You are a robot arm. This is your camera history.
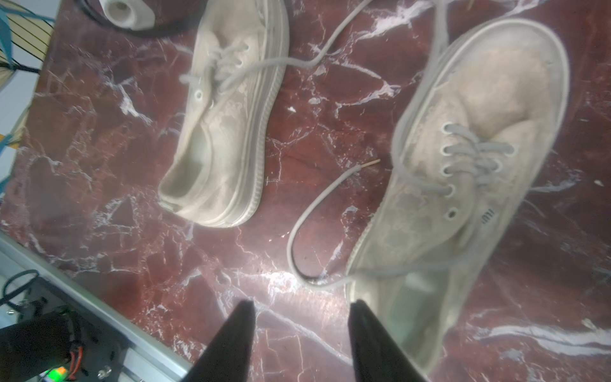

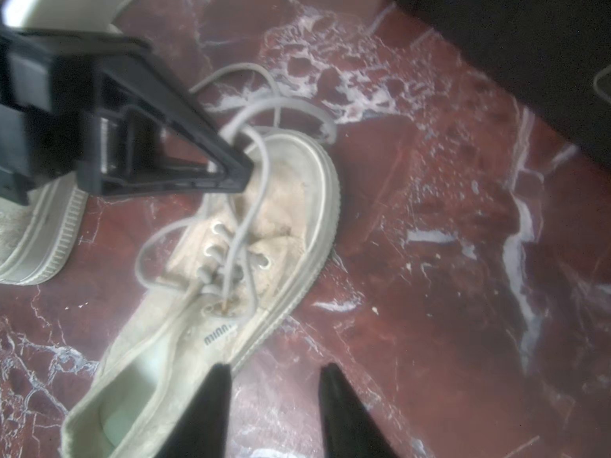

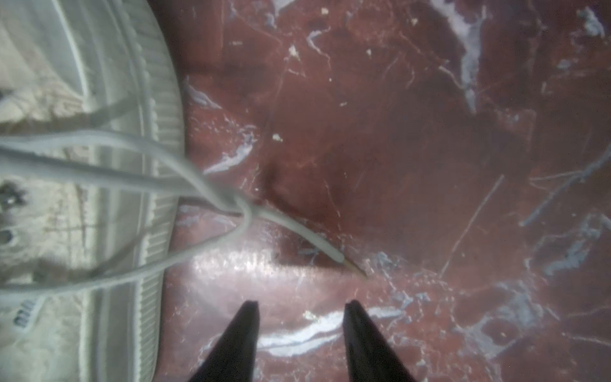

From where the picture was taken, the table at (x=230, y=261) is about 128 millimetres away.
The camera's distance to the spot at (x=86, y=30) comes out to 70 millimetres.
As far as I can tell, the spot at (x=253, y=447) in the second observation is 200 millimetres from the camera.
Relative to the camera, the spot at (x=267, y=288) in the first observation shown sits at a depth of 232 millimetres.
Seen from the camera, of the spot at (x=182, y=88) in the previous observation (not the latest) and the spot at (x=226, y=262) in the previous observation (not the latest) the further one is the spot at (x=226, y=262) in the previous observation (not the latest).
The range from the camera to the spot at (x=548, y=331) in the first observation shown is 168 millimetres.
